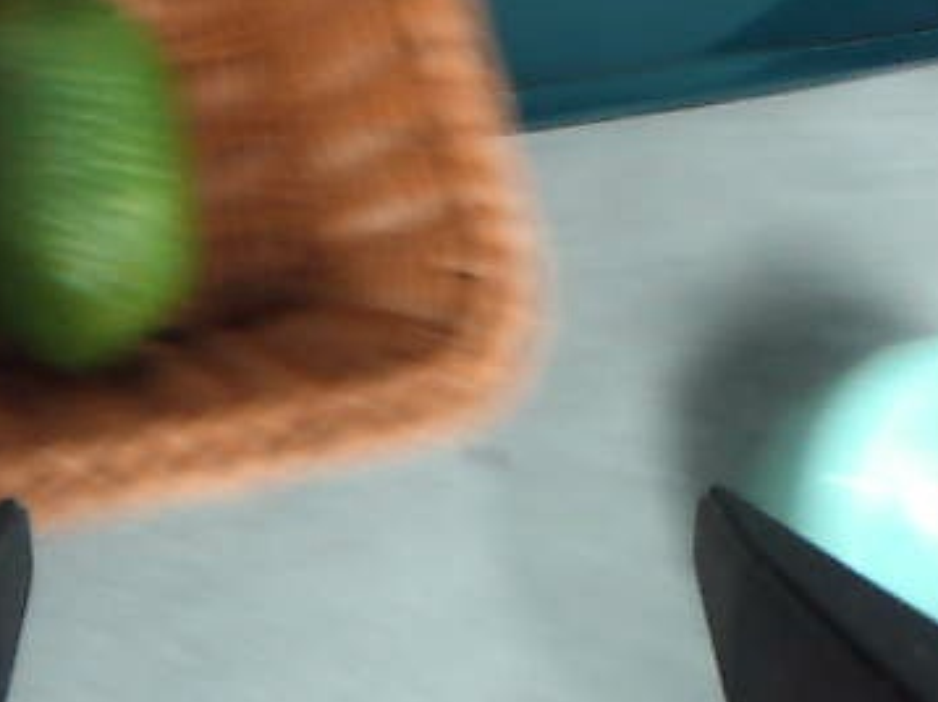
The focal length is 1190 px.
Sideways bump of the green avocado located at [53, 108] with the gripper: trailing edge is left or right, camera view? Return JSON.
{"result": "right"}
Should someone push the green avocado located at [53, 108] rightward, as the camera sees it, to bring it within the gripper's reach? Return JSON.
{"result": "yes"}
